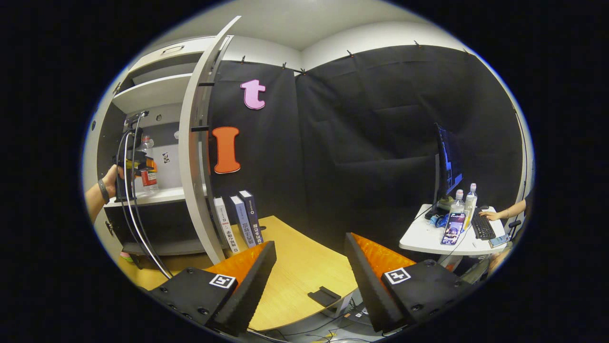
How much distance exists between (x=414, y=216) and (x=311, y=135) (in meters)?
0.93

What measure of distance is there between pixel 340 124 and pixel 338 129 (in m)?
0.04

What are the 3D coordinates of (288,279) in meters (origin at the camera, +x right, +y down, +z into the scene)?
(-0.061, 0.410, 0.405)

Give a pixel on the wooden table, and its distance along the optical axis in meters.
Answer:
(295, 267), 0.480 meters

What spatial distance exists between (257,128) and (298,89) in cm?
56.4

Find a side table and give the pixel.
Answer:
(442, 249)

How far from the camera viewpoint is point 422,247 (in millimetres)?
351

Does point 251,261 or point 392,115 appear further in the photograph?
point 392,115

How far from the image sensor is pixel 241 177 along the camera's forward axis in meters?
0.84

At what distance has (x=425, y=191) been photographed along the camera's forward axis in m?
0.67

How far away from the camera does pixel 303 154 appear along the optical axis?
112.6 centimetres

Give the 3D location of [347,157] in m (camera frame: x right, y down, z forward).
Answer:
(0.269, -0.125, 0.936)

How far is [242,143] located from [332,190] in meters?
0.69

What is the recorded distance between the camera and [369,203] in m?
0.89

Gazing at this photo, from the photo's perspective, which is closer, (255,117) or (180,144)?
(180,144)

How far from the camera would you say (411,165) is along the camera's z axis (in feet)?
2.31

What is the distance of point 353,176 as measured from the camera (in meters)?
0.93

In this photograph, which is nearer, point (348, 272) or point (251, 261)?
point (251, 261)

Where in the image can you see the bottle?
(150, 180)

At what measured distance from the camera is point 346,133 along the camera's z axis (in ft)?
3.02
